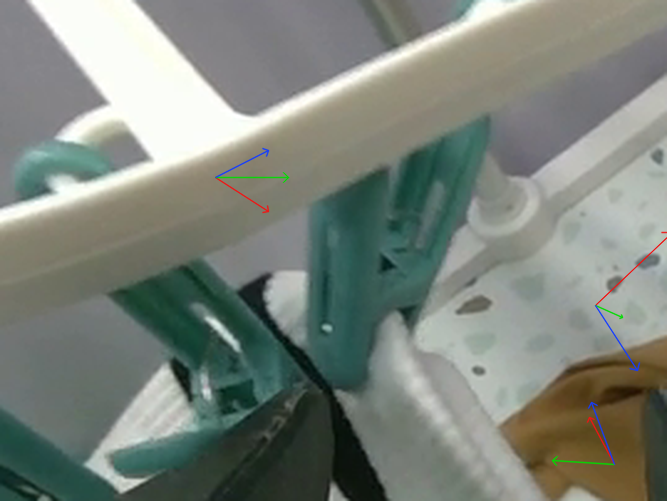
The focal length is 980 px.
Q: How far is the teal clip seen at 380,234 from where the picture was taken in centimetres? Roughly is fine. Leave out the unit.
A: 15
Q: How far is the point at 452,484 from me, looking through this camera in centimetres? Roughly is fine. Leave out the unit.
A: 16
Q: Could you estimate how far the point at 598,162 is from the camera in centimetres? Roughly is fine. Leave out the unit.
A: 67
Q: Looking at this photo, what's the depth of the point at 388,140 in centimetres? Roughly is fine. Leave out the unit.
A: 12
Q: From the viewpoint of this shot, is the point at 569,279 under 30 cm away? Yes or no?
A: No
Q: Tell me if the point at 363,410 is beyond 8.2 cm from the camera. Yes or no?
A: Yes
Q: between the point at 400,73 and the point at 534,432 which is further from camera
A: point at 534,432
